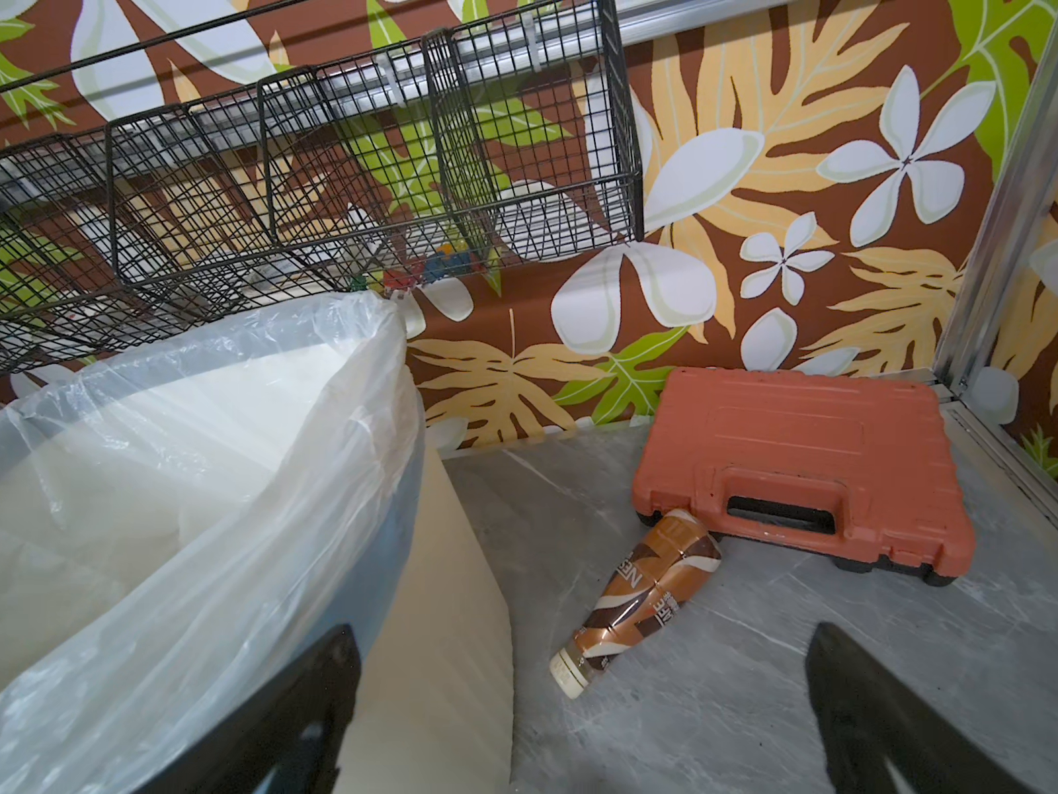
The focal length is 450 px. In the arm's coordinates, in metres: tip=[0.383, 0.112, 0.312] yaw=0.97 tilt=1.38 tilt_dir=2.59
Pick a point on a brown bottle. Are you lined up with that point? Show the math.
Brown bottle: pixel (644, 599)
Where the gripper would land if lowered straight down: below the image
Offset right in the image ≈ 0.001 m
Offset up in the image ≈ 0.141 m
Image right, in the arm's axes = (cos(yaw), sin(yaw)) = (cos(0.97), sin(0.97)) = (0.565, 0.825)
Image up, in the arm's axes = (-sin(yaw), cos(yaw)) = (-0.825, 0.565)
Move = offset right × image right + offset up × image up = 0.001 × (0.565, 0.825) + 0.141 × (-0.825, 0.565) = (-0.116, 0.080) m
New position = tip + move = (0.383, 0.112) + (-0.116, 0.080) = (0.267, 0.192) m
Length of the move = √((-0.116)² + 0.080²) = 0.141 m
Lined up (within 0.02 m)? 0.141 ≥ 0.02, so no
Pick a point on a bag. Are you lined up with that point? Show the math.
Bag: pixel (218, 445)
Where the gripper would land if lowered straight down: below the image
Offset right in the image ≈ -0.260 m
Offset up in the image ≈ 0.176 m
Image right, in the arm's axes = (cos(yaw), sin(yaw)) = (cos(0.97), sin(0.97)) = (0.565, 0.825)
Image up, in the arm's axes = (-sin(yaw), cos(yaw)) = (-0.825, 0.565)
Move = offset right × image right + offset up × image up = -0.260 × (0.565, 0.825) + 0.176 × (-0.825, 0.565) = (-0.292, -0.115) m
New position = tip + move = (0.383, 0.112) + (-0.292, -0.115) = (0.091, -0.003) m
Length of the move = √((-0.292)² + (-0.115)²) = 0.314 m
Lined up (within 0.02 m)? 0.314 ≥ 0.02, so no
